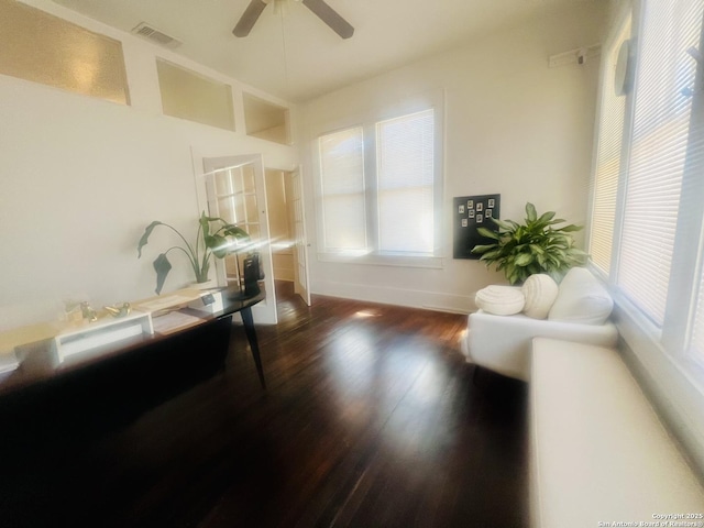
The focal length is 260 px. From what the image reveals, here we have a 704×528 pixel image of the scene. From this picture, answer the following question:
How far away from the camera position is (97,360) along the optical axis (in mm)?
1136

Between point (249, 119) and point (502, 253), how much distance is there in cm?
422

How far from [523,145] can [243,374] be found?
359 cm

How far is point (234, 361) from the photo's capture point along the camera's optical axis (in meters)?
2.42

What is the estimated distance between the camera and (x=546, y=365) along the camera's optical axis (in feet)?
4.21

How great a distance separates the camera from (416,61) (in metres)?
3.26

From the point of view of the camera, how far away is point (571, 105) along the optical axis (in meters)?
2.60

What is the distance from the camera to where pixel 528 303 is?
1876mm

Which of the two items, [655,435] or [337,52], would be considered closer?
[655,435]

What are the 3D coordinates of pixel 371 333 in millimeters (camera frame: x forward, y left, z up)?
(2887, -211, -766)

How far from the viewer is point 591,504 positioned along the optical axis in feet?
2.20

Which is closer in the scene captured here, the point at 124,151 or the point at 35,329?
the point at 35,329

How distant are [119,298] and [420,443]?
301 centimetres

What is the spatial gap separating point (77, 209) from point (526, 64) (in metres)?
4.54

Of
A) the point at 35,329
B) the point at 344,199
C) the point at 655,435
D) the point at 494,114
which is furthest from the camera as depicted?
the point at 344,199

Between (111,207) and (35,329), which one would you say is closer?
(35,329)

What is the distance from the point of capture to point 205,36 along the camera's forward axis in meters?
2.64

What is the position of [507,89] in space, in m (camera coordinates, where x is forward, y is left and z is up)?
(2.86, -1.69, 1.90)

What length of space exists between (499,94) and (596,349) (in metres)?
2.78

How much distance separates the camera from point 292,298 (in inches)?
171

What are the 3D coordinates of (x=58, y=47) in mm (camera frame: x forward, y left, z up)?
(2242, 2496, 1840)

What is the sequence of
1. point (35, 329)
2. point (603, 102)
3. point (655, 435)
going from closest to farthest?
point (655, 435)
point (35, 329)
point (603, 102)

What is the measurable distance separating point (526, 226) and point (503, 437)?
1913mm
